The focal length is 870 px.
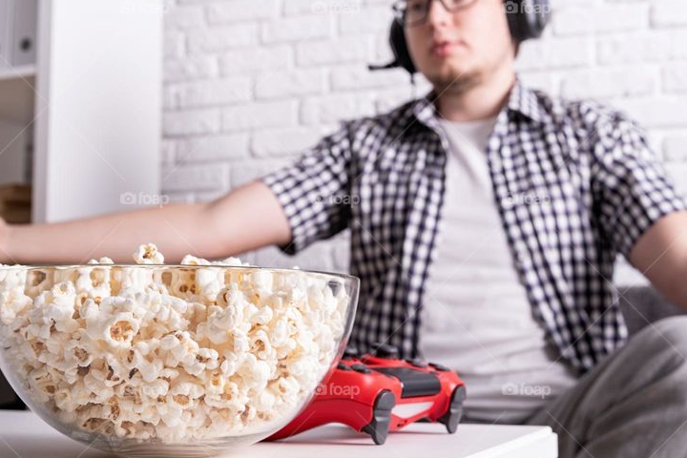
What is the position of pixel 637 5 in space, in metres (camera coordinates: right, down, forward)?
(0.68, -0.52, 2.03)

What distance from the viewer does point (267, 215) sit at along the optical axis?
1673 millimetres

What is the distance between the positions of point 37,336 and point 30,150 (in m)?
2.16

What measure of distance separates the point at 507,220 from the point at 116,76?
1.17m

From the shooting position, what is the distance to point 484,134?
1683 mm

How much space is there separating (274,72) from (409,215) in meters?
0.84

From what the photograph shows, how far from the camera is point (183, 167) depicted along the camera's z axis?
2.34 m

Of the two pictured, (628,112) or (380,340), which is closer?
(380,340)

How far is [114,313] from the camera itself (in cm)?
46

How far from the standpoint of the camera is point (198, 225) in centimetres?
158

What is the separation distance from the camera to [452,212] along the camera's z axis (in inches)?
63.7

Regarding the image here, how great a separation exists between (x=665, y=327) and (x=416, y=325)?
21.0 inches

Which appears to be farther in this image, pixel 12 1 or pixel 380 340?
pixel 12 1

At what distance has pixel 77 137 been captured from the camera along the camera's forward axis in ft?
6.93

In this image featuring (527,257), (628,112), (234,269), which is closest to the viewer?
(234,269)

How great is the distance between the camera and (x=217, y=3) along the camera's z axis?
7.79 ft

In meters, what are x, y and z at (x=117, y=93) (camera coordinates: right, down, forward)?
(-0.59, -0.35, 2.24)

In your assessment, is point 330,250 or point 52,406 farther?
point 330,250

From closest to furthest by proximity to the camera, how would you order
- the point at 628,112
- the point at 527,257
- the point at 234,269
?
the point at 234,269 < the point at 527,257 < the point at 628,112

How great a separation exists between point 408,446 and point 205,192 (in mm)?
1765

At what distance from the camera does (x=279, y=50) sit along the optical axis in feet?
7.52

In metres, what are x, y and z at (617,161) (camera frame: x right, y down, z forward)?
(0.49, -0.12, 1.56)

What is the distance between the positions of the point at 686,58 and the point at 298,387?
5.72ft
